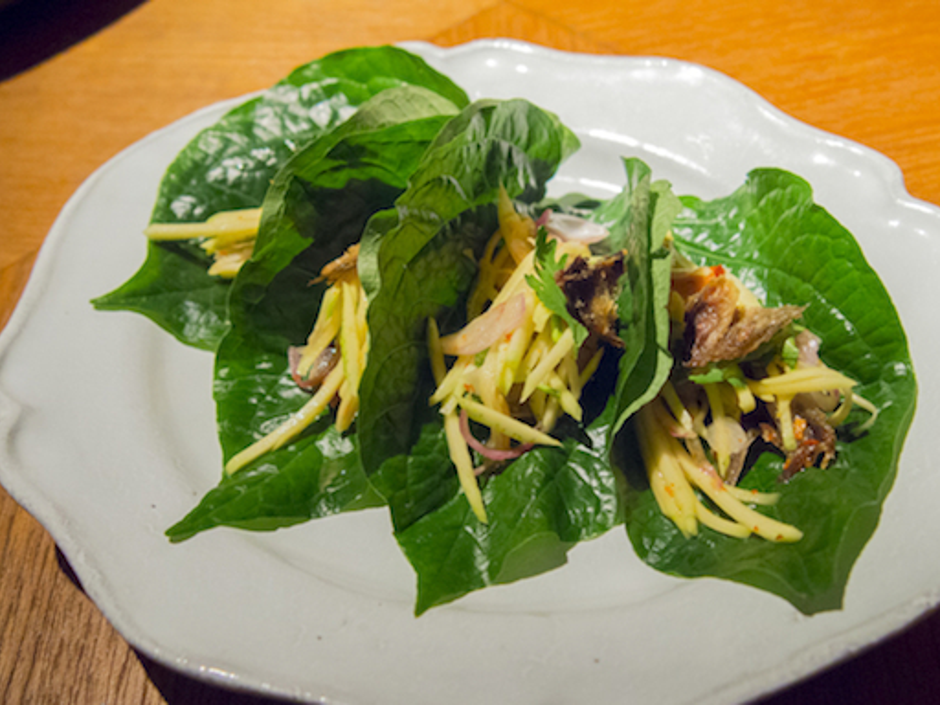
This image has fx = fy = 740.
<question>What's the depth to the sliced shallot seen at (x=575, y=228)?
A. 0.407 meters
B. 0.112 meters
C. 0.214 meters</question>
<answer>C</answer>
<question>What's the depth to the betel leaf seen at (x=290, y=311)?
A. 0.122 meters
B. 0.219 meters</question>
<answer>B</answer>
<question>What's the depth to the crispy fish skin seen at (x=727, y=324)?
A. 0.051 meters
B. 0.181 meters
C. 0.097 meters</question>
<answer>B</answer>
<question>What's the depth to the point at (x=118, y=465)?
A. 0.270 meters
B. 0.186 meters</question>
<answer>B</answer>
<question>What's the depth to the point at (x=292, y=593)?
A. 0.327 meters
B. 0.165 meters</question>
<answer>B</answer>
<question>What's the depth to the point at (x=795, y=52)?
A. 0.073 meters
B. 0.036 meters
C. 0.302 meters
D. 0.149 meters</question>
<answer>C</answer>
